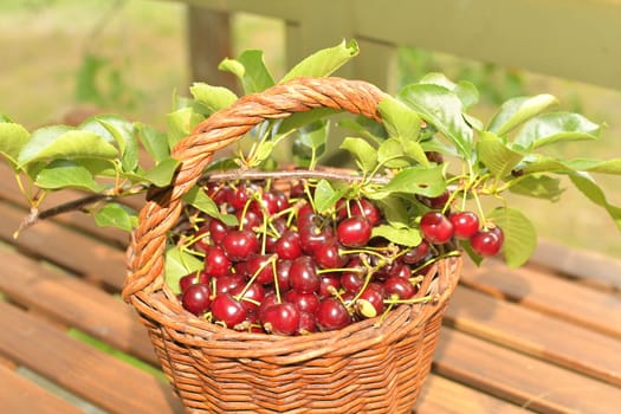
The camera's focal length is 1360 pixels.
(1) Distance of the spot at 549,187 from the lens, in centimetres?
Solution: 86.8 centimetres.
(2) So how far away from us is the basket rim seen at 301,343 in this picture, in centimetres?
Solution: 79.3 centimetres.
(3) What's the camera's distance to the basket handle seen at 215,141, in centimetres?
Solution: 80.8 centimetres.
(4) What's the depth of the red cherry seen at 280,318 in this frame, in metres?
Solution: 0.817 metres.
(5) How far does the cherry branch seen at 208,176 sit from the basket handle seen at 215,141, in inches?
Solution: 3.7 inches.
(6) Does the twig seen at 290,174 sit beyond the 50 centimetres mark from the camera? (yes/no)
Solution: Yes.
